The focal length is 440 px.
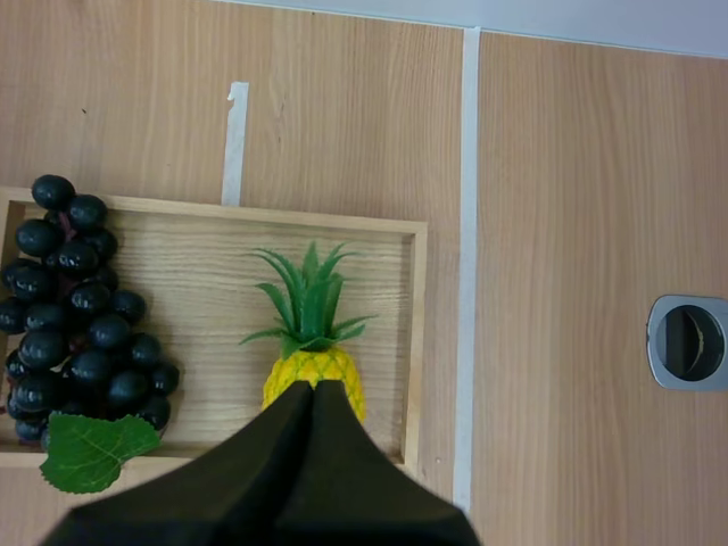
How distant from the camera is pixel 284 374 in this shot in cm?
23.9

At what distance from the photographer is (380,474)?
65 mm

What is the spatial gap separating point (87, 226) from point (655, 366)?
15.33 inches

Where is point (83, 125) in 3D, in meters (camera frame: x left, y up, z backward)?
(0.190, 0.102, -0.292)

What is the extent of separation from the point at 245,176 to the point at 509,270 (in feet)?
0.64

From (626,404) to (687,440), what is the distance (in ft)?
0.18

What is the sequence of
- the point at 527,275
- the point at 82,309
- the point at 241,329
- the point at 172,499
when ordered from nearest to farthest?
the point at 172,499
the point at 82,309
the point at 241,329
the point at 527,275

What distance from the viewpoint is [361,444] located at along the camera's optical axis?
0.261 ft

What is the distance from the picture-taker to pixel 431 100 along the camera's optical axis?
0.32 metres

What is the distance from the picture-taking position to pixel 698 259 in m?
0.33

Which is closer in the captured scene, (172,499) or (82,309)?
(172,499)

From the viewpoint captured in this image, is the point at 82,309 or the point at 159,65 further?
the point at 159,65

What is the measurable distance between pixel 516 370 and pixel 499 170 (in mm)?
144

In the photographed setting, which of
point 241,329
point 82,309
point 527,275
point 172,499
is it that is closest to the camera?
point 172,499

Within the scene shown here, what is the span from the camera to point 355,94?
1.027 feet

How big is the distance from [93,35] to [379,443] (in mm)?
335

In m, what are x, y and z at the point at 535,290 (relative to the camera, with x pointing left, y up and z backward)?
(-0.120, -0.010, -0.315)

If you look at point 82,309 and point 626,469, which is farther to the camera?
point 626,469

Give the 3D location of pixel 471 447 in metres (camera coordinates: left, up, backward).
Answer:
(-0.072, -0.117, -0.302)

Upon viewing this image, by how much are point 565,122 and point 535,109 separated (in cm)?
2.5

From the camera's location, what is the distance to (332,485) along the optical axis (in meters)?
0.06

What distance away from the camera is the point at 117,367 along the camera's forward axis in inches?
9.40

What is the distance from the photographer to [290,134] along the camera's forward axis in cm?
30.6
